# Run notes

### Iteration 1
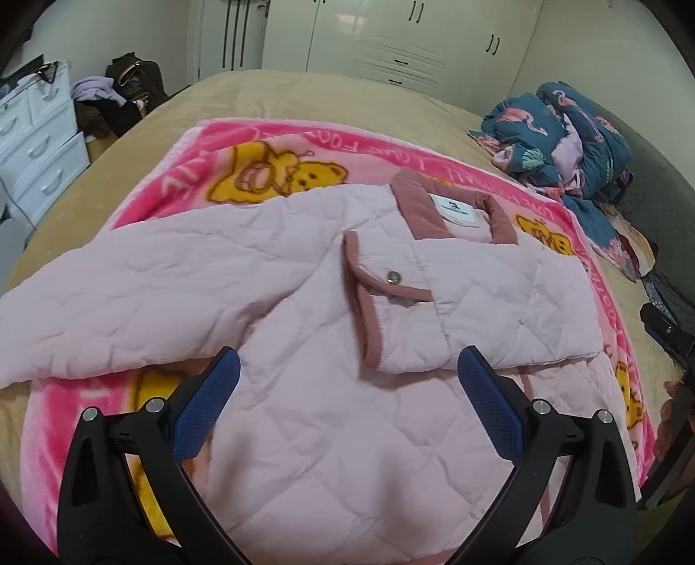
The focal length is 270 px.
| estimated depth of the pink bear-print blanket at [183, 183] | 31.9 centimeters |

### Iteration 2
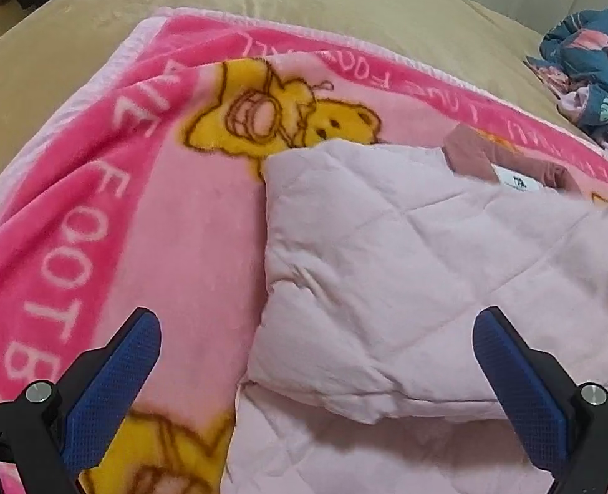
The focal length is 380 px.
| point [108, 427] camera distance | 7.8 centimeters |
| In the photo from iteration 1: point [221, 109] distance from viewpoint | 59.6 centimeters |
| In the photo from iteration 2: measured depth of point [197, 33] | 46.1 centimeters |

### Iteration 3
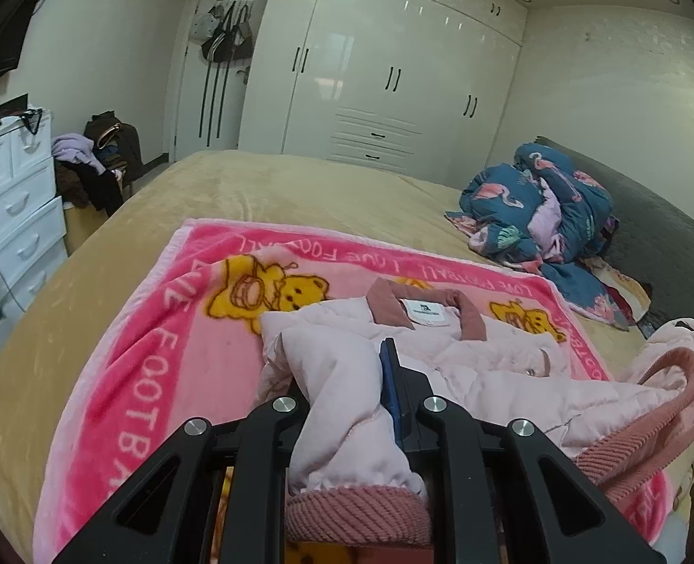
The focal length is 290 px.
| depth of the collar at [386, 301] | 48.2 centimeters |
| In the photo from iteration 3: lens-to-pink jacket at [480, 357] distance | 37.4 centimeters |
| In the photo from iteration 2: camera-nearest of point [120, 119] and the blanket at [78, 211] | the blanket at [78, 211] |
